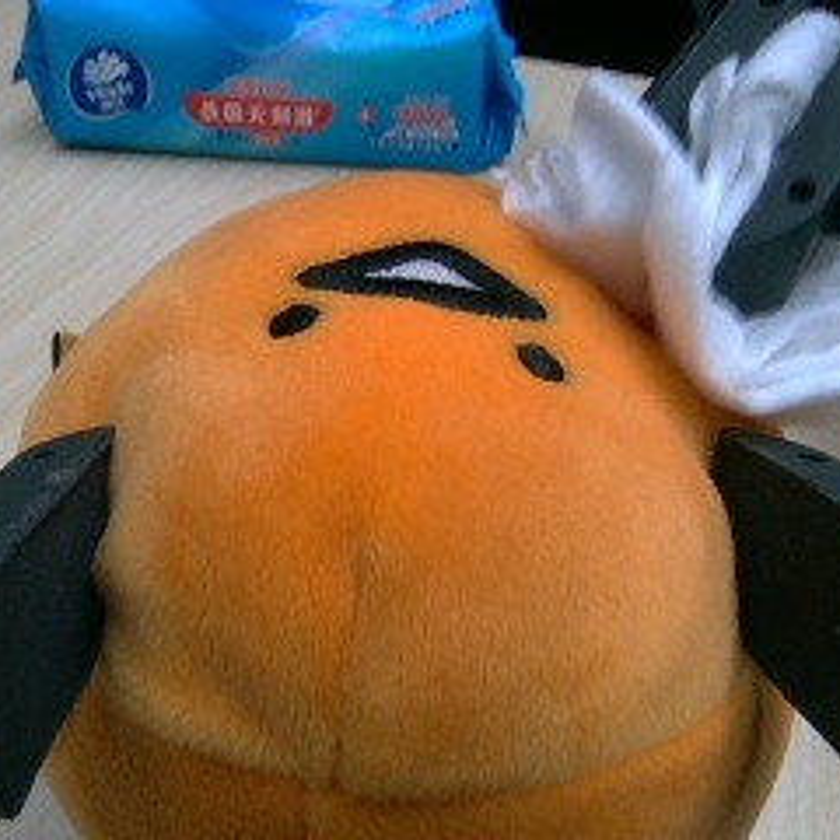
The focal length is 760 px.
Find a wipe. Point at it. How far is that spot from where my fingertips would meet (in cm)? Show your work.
Where the fingertips would meet: pixel (411, 470), depth ≈ 11.4 cm
Wipe: pixel (369, 82), depth ≈ 30.1 cm
Ahead = object depth − fingertip depth = 30.1 − 11.4 = 18.7 cm
Right of the fingertips ≈ -0.1 cm
Down from the fingertips ≈ -14.2 cm
Total distance = √(ahead² + right² + down²) = √(18.7² + (-0.1)² + (-14.2)²) = 23.5 cm
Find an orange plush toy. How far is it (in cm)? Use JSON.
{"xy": [421, 656], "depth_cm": 6.5}
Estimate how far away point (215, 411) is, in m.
0.078
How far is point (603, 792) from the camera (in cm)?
6.7
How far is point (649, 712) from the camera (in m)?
0.068
